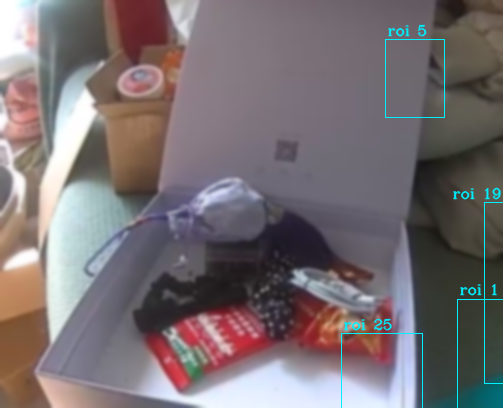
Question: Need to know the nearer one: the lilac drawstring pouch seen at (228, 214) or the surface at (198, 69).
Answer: the lilac drawstring pouch seen at (228, 214)

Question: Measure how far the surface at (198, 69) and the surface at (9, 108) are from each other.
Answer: 105.7cm

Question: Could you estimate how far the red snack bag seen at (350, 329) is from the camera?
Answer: 31.1cm

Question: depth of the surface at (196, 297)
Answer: 37.0cm

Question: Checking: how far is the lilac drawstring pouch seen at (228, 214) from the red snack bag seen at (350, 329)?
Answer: 13.5cm

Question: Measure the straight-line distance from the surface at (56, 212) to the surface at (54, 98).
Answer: 54.6cm

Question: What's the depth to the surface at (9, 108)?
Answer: 124.8cm

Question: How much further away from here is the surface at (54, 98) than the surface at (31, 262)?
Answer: 38.1cm

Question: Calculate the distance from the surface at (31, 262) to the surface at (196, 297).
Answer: 39.1cm

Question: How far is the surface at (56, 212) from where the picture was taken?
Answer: 58.9cm

